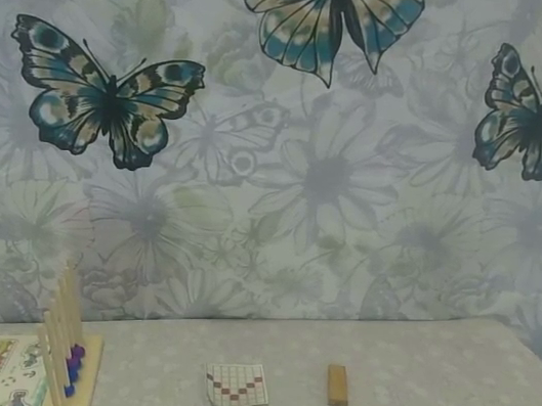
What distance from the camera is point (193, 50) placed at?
2.085 feet

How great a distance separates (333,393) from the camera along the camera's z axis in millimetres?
662

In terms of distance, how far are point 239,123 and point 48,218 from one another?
32.0 cm

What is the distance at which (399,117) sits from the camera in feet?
2.31

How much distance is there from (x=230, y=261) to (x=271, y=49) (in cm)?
33.8

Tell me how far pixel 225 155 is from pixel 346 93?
0.18m

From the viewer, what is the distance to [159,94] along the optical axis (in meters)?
0.65

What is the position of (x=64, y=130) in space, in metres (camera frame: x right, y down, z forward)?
(-0.276, -0.108, 0.652)

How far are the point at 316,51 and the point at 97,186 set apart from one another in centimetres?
35.6

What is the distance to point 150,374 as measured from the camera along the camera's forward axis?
2.165 ft

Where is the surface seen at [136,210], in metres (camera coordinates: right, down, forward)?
(-0.192, 0.012, 0.692)

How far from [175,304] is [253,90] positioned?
0.40 m

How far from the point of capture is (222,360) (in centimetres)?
70.3

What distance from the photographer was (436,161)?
2.390ft

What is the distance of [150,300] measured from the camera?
78.1 cm

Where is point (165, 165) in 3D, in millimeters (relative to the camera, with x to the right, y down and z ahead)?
(-148, -58, 688)

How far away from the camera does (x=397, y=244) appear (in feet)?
2.56
